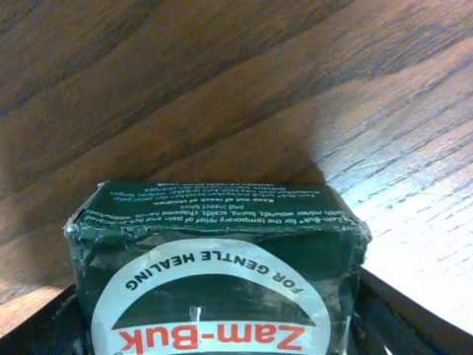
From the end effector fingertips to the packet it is 3.3 cm.
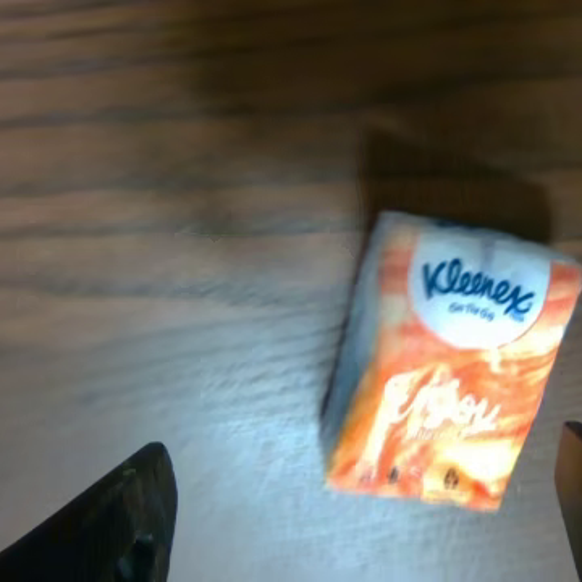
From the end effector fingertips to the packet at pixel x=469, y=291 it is 5.2 cm.
